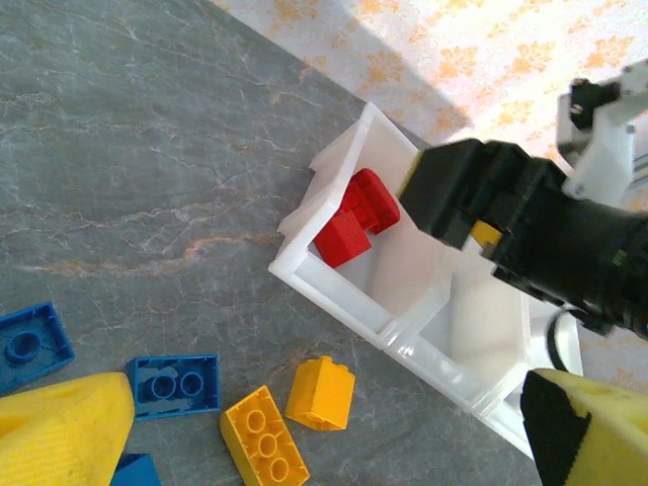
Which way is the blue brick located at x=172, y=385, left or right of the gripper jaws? left
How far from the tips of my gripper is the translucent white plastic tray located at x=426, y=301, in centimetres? 23.8
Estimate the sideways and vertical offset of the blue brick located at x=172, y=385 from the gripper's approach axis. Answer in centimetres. left: 8.5; down: 9.6
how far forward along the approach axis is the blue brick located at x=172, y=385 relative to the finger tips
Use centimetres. 9.5
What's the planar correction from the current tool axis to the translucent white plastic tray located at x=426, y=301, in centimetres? right: 8.1; down: 10.7
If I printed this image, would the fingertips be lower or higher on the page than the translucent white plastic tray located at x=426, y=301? lower
